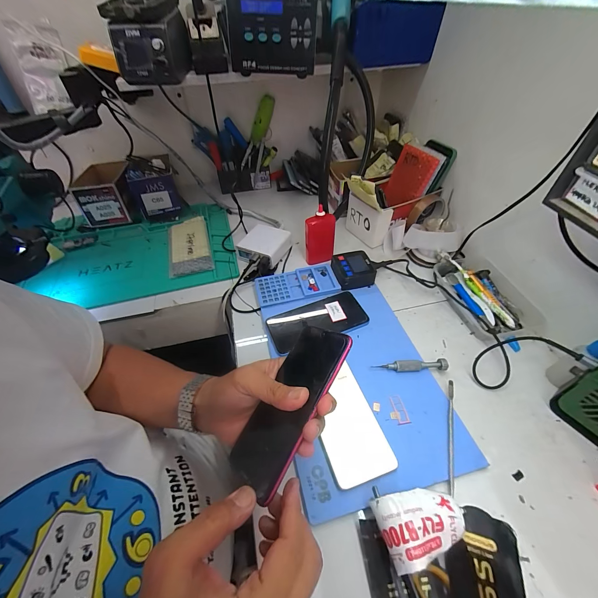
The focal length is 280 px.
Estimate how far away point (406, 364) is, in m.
0.41
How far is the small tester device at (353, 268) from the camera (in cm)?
54.2
